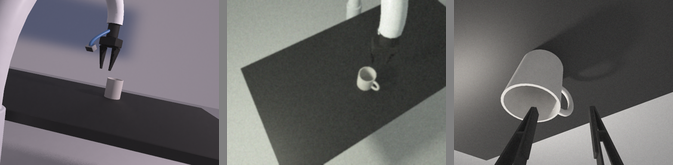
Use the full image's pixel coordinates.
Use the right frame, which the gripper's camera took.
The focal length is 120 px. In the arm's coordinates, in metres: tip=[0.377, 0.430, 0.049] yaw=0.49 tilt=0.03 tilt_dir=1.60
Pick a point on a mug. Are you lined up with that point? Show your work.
Mug: pixel (541, 76)
Where the gripper would land: (566, 51)
Gap right in the image ≈ -0.029 m
Gap up in the image ≈ 0.002 m
Image right, in the arm's axes = (cos(yaw), sin(yaw)) = (cos(0.49), sin(0.49)) = (0.882, 0.471)
Image up, in the arm's axes = (-sin(yaw), cos(yaw)) = (-0.471, 0.882)
Move = gap right * image right + gap up * image up = -0.029 * (0.882, 0.471) + 0.002 * (-0.471, 0.882) = (-0.027, -0.012) m
Goal = tip + move = (0.377, 0.430) + (-0.027, -0.012) = (0.350, 0.418) m
Distance to move = sqrt((-0.027)^2 + (-0.012)^2) = 0.030 m
Lined up (within 0.02 m)? 0.030 >= 0.02, so no
